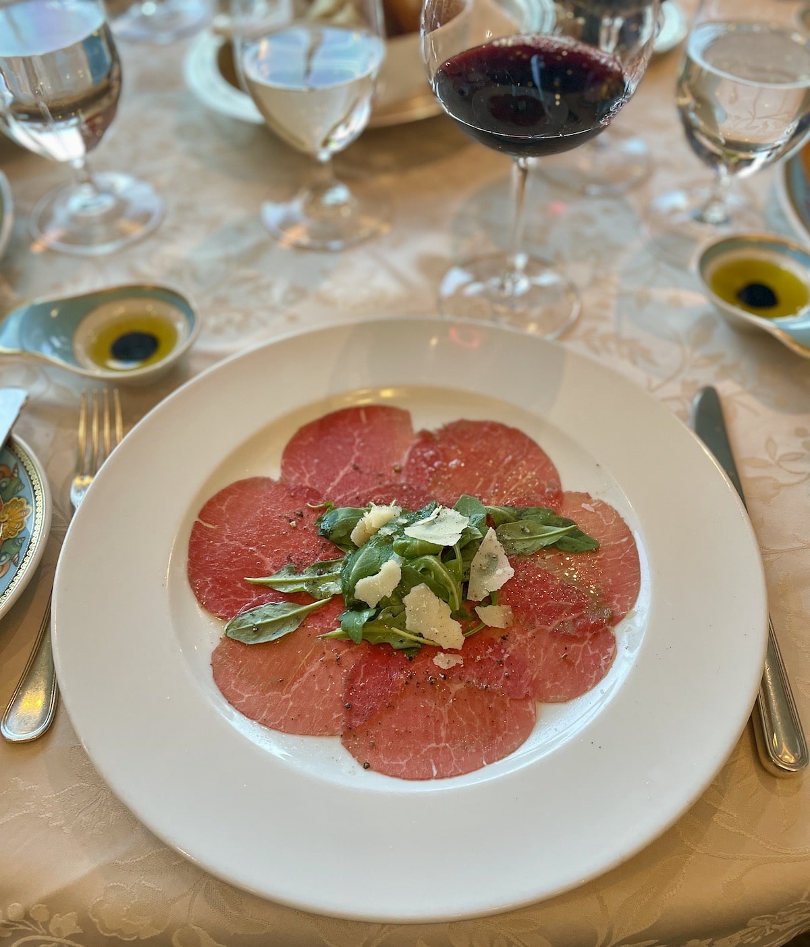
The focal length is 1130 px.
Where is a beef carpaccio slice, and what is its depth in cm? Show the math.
Location: (426, 717)
Endpoints: (345, 702), (527, 736)
Apparent size = sqrt((527 - 345)^2 + (736 - 702)^2) = 185 px
Physical size: about 7.6 cm
Depth = focal length * physical size / apparent size = 1130 * 7.6 / 185 = 46.4 cm
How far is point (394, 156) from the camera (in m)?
0.771
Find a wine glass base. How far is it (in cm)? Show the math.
Location: (511, 295)
Endpoints: (441, 285), (579, 306)
Apparent size = sqrt((579 - 441)^2 + (306 - 285)^2) = 140 px
Physical size: about 8.2 cm
Depth = focal length * physical size / apparent size = 1130 * 8.2 / 140 = 66.2 cm
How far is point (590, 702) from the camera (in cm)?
46.6
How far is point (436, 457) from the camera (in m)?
0.553
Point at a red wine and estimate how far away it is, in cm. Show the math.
Location: (532, 93)
Endpoints: (437, 93), (628, 93)
Apparent size = 628 - 437 = 191 px
Physical size: about 9.1 cm
Depth = focal length * physical size / apparent size = 1130 * 9.1 / 191 = 53.8 cm
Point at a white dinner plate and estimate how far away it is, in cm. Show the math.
Location: (310, 778)
Endpoints: (54, 642), (765, 631)
Apparent size = sqrt((765 - 54)^2 + (642 - 631)^2) = 711 px
Physical size: about 29.2 cm
Depth = focal length * physical size / apparent size = 1130 * 29.2 / 711 = 46.4 cm
